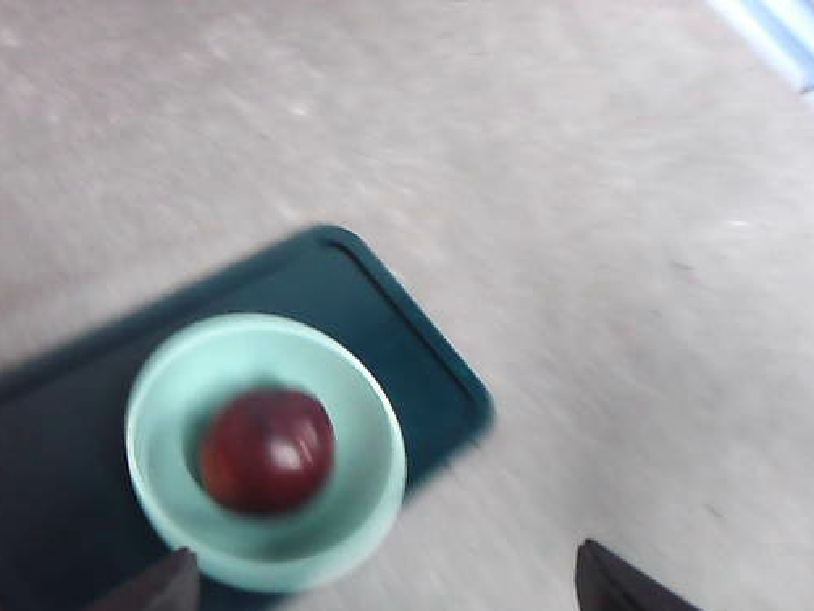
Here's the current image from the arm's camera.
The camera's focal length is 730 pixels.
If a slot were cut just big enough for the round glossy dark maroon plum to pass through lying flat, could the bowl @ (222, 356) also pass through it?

No.

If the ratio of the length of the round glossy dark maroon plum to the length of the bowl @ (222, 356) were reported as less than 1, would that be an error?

No.

